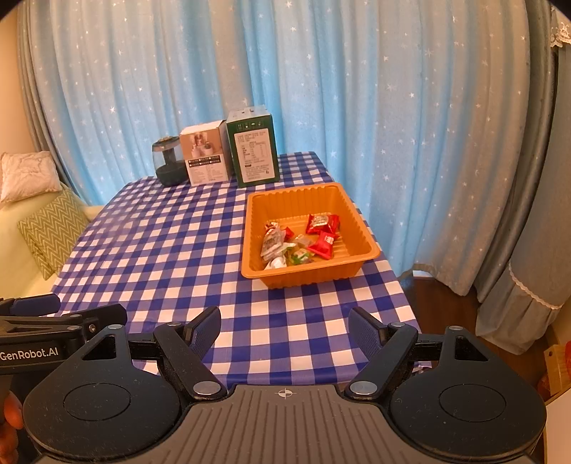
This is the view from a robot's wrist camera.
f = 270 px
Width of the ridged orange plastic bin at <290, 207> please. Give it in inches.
8.4 in
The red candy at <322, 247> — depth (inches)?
19.3 in
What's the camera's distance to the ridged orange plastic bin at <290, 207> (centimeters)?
60.2 cm
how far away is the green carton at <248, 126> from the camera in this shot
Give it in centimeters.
65.7 cm
